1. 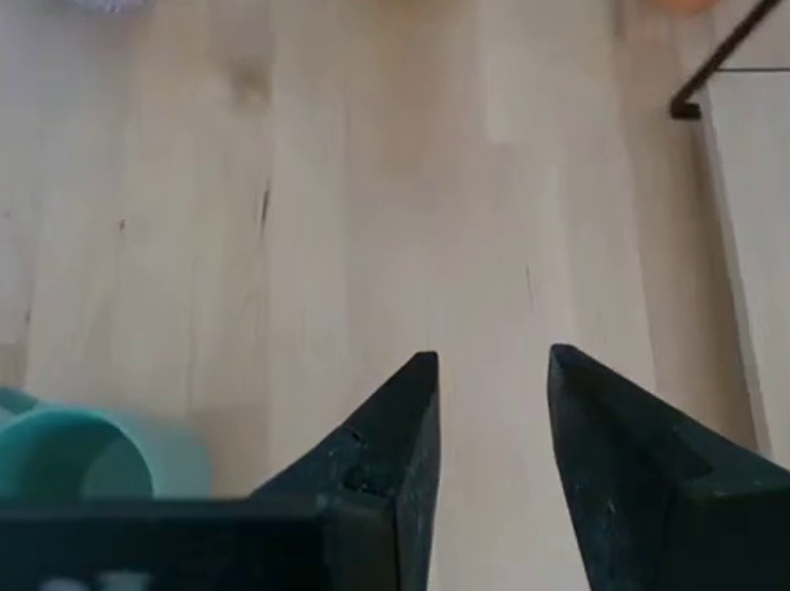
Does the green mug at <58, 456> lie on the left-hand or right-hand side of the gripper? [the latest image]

Left for the green mug at <58, 456>.

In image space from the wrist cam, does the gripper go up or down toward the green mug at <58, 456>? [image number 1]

In the picture, down.

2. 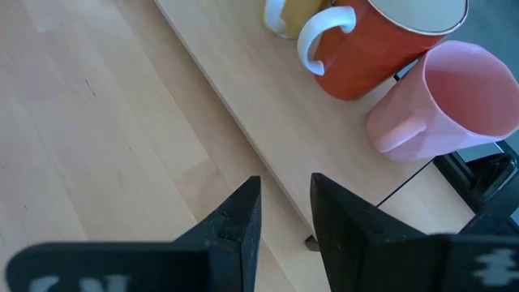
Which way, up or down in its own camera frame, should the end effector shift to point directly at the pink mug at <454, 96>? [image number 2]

Move up in the image.

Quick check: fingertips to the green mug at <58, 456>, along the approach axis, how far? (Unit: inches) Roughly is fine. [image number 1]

6 in more.

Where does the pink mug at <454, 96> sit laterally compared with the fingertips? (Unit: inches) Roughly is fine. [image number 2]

Roughly 7 in to the right for the pink mug at <454, 96>.

